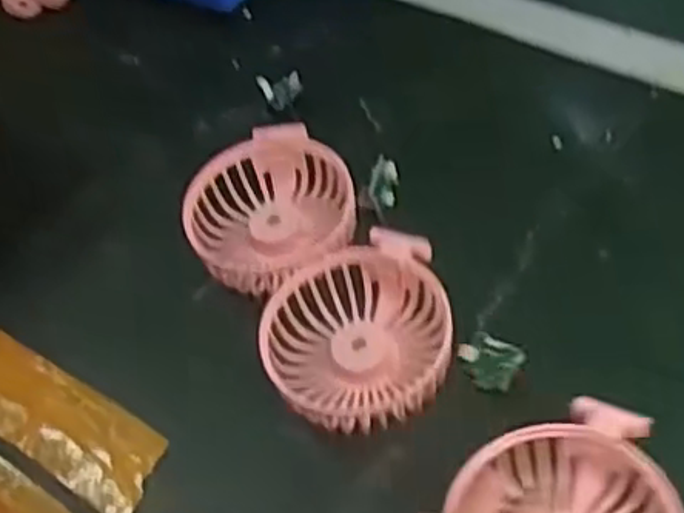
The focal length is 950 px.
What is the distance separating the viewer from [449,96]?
56.7 cm

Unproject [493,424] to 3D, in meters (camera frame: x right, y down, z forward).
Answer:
(0.068, 0.075, 0.421)

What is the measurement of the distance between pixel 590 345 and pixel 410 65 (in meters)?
0.225

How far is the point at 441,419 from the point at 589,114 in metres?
0.207

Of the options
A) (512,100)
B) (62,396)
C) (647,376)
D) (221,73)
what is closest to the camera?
(647,376)

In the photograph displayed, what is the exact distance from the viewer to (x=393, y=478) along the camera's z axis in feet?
1.400

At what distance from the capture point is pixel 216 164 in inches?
20.59

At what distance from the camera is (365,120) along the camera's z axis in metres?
0.566

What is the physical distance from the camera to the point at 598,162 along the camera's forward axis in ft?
1.697

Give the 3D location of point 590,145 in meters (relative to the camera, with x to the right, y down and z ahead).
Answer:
(0.137, -0.061, 0.523)

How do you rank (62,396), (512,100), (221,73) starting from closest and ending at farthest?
(62,396), (512,100), (221,73)

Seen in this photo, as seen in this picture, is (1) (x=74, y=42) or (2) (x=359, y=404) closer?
(2) (x=359, y=404)

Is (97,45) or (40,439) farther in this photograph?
(97,45)

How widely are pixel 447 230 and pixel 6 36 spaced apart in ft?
1.133

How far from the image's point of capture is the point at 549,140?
53.0cm

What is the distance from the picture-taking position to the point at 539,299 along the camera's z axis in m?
0.470

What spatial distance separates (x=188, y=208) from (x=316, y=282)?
8.6 cm

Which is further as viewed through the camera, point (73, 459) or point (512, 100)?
point (512, 100)

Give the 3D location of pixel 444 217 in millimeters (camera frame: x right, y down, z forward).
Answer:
(55, -21, 513)

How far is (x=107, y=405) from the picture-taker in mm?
472

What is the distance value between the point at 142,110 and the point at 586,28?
0.907 ft

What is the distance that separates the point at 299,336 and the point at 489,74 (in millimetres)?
209

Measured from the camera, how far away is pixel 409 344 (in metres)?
0.461
